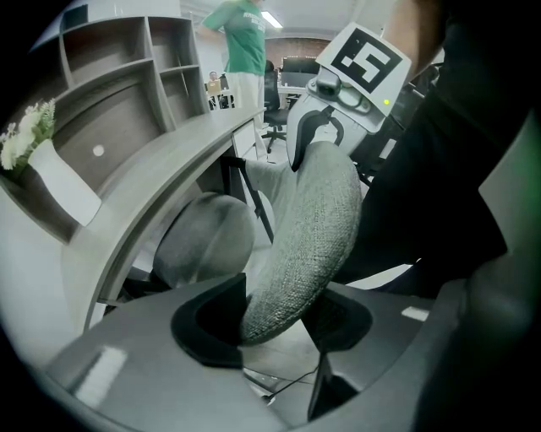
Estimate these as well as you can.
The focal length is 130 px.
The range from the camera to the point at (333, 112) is 0.125 m.
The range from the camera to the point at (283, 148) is 1.671 m.
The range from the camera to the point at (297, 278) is 0.064 m.
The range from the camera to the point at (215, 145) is 0.381 m.
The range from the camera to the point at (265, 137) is 1.682 m.
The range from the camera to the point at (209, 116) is 0.533 m.
